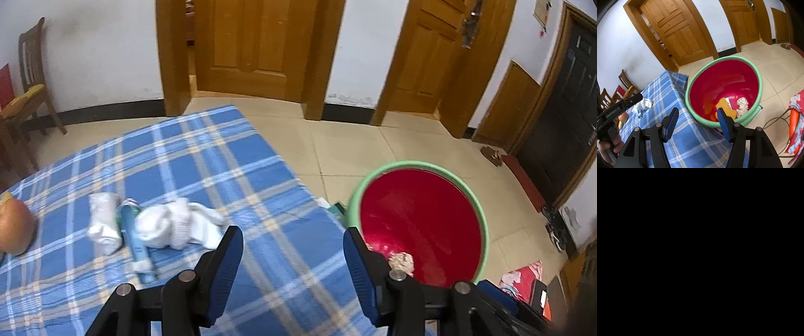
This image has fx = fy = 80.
Could you work out the distance between the spot at <698, 44> and the crumpled white paper at <742, 104>?
Answer: 1340 mm.
Estimate the camera's range to the orange dimpled wrapper at <726, 108>.
Answer: 350 mm.
Need the farther of the crumpled white paper at <742, 104> and the spot at <677, 74> from the camera.
Answer: The spot at <677, 74>.
Estimate depth: the spot at <694, 107>.
Answer: 252 mm.
